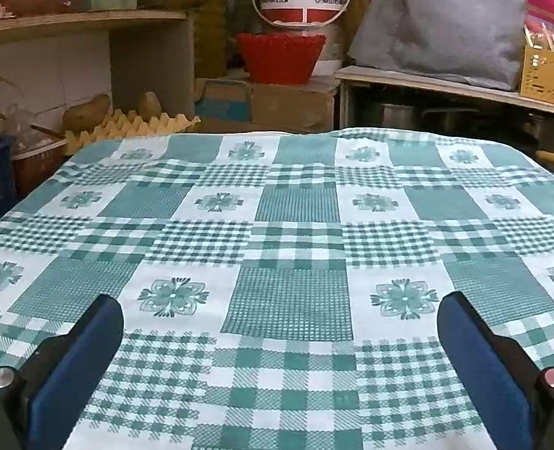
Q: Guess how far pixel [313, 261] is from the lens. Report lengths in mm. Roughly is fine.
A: 300
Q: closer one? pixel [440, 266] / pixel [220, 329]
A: pixel [220, 329]
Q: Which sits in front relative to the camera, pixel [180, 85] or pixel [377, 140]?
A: pixel [377, 140]
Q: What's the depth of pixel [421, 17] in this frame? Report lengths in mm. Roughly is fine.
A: 848
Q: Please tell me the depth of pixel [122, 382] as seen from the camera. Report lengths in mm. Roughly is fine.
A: 188
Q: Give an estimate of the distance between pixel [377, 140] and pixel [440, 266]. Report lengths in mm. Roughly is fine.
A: 311
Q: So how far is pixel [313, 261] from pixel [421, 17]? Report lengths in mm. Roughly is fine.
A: 862
